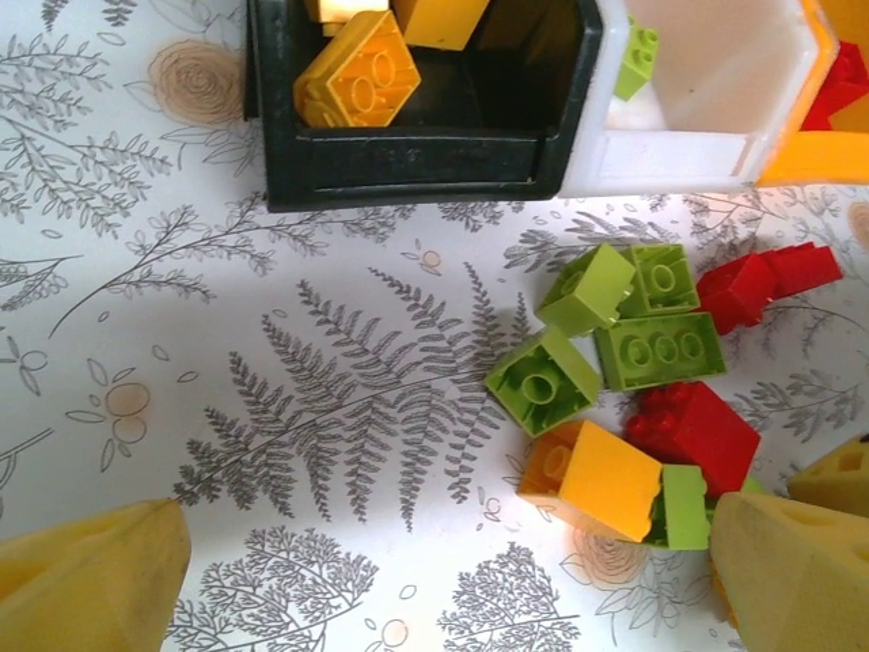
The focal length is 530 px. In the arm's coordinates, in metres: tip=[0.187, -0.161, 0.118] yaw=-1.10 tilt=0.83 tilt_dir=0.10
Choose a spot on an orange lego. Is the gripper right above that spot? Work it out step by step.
Orange lego: pixel (594, 478)
Where the gripper would land: (336, 508)
Offset right in the picture ≈ 0.086 m
Offset up in the picture ≈ 0.009 m
Picture right, in the arm's axes = (cos(yaw), sin(yaw)) = (cos(-1.10), sin(-1.10)) = (0.454, -0.891)
Picture up, in the arm's axes = (-sin(yaw), cos(yaw)) = (0.891, 0.454)
Move = offset right · picture right + offset up · picture up = 0.086 · (0.454, -0.891) + 0.009 · (0.891, 0.454) = (0.047, -0.073) m
Target = tip + move = (0.187, -0.161) + (0.047, -0.073) = (0.234, -0.234) m
Distance to move = √(0.047² + (-0.073)²) = 0.087 m
Lined up (within 0.02 m)? 0.087 ≥ 0.02, so no
